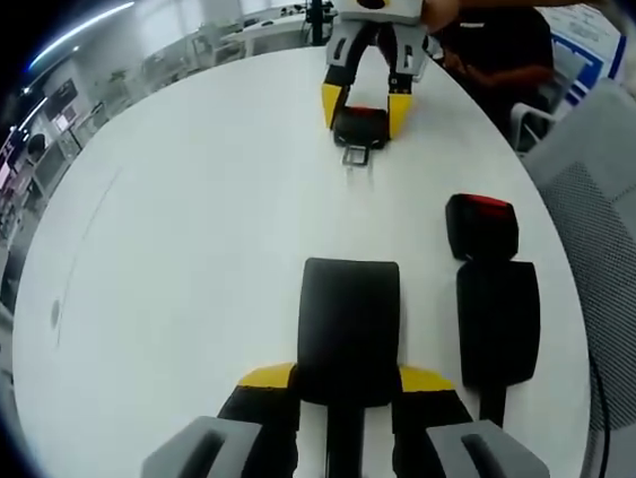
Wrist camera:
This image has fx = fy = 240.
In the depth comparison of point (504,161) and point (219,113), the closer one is point (504,161).
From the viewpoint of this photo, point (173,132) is 282 mm away.
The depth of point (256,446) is 47 mm.
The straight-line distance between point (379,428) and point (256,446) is 87 mm.
